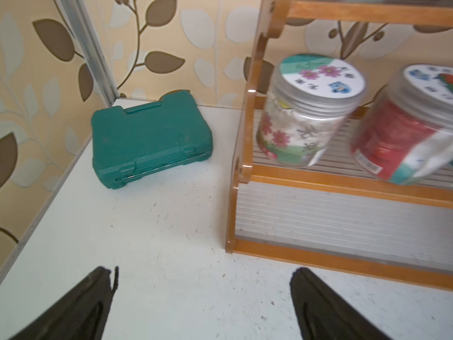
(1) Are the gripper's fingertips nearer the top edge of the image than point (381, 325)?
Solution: yes
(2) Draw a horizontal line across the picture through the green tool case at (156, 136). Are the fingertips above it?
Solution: no
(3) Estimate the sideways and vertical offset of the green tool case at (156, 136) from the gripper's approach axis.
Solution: 9.5 cm to the left, 3.2 cm down
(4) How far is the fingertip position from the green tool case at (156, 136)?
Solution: 33.4 cm
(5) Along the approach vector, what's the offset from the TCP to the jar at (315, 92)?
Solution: 11.1 cm
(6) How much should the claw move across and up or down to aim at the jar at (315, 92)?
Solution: 9.7 cm to the right, 7.0 cm up
